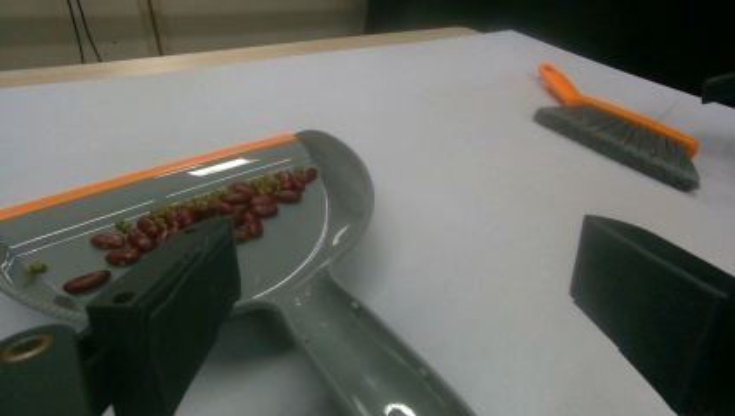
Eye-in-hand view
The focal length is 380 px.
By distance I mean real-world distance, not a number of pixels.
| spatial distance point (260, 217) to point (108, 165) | 11.4 centimeters |
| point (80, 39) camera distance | 110.8 centimeters |
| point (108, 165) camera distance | 24.1 centimeters |
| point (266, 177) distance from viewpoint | 23.9 centimeters |
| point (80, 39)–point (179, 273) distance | 142.4 centimeters |
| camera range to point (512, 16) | 107.2 centimeters |
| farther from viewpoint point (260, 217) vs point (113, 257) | point (260, 217) |
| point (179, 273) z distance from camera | 6.6 centimeters |
